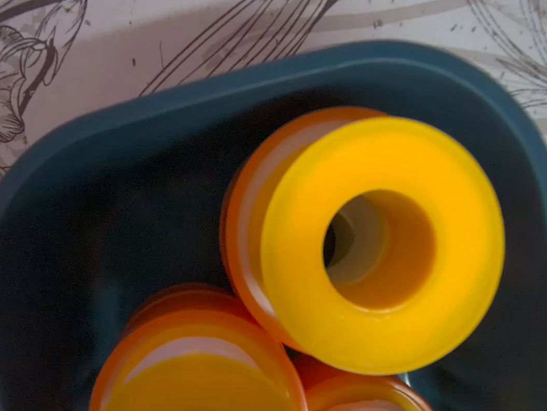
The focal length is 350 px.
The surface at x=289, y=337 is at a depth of 9 cm.
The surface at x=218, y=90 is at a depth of 9 cm.
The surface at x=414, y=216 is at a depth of 10 cm.
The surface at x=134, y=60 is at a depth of 15 cm.
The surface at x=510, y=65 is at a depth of 18 cm.
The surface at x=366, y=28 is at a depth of 17 cm.
